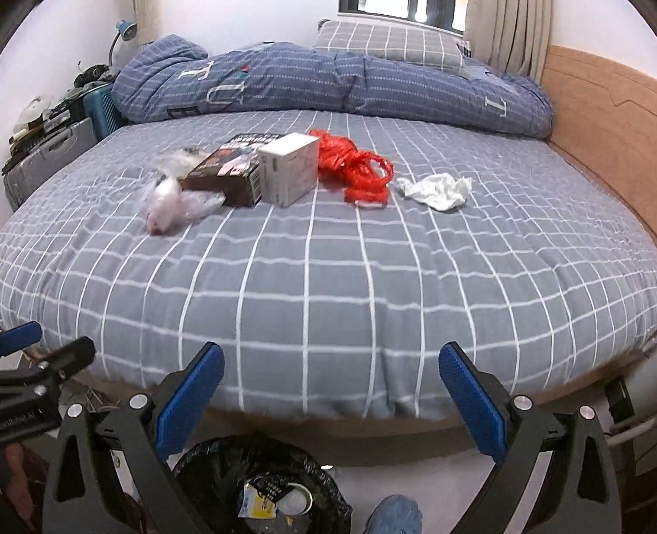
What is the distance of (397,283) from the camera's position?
0.211 metres

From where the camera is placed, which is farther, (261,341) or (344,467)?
(344,467)

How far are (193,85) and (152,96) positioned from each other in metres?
0.229

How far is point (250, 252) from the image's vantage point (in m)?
0.232

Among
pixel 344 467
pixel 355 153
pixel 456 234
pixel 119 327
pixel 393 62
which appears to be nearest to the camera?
pixel 119 327

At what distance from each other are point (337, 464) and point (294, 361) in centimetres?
50.7

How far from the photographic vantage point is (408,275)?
0.219 meters

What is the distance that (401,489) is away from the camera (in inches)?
17.44

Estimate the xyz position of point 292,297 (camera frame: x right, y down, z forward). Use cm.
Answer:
(-2.7, 2.3, 19.4)

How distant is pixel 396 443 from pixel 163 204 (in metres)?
0.667

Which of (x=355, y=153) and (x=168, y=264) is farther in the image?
(x=355, y=153)

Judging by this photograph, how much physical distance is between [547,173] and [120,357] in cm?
97.9

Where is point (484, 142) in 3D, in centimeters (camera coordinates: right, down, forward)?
(51.2, -41.4, 70.2)

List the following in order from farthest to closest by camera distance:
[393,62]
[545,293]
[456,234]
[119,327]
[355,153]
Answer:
[393,62], [355,153], [456,234], [545,293], [119,327]

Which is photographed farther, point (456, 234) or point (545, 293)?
point (456, 234)

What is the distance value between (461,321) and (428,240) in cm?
9.9

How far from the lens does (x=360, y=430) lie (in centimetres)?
30.1

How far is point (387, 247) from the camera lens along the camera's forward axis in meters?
0.245

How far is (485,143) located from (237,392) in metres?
0.933

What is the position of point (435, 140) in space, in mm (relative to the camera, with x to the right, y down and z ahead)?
(274, -327, 596)

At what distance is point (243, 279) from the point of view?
0.205 meters

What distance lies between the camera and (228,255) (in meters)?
0.229

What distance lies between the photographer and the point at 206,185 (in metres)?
0.286
